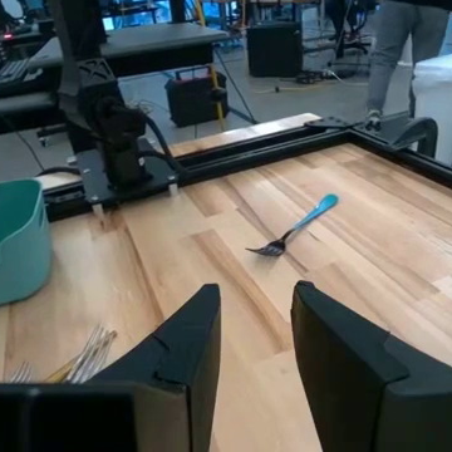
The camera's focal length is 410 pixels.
<question>By how much should the gripper move forward to bring its tips level with the blue utensil at (273,250) in millimetres?</question>
<answer>303</answer>
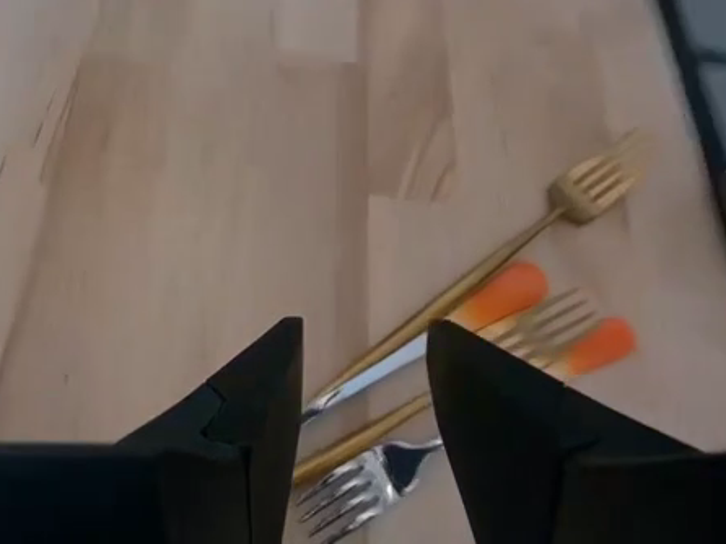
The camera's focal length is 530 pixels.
<question>By how much should the gripper move forward to bring its tips level with the gold fork at (551,326) in millimetres?</question>
<answer>118</answer>
